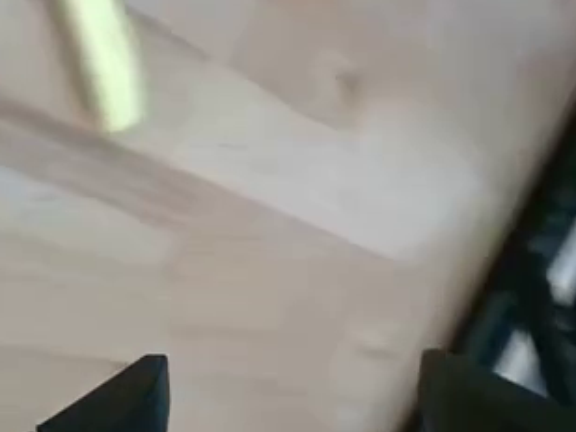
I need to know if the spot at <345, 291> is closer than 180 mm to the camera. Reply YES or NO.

NO

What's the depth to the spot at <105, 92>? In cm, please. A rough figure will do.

around 21 cm

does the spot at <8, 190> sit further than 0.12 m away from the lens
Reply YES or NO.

YES

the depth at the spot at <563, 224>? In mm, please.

around 455 mm

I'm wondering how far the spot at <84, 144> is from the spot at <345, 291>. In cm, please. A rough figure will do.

around 19 cm

